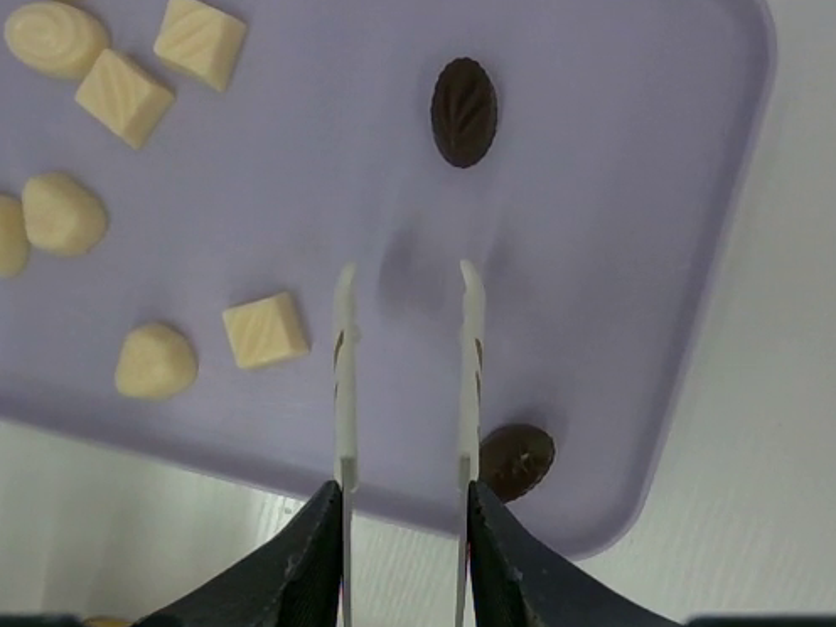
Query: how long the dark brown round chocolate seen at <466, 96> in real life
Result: Approx. 3.6cm
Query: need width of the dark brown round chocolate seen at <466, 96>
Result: Approx. 2.3cm
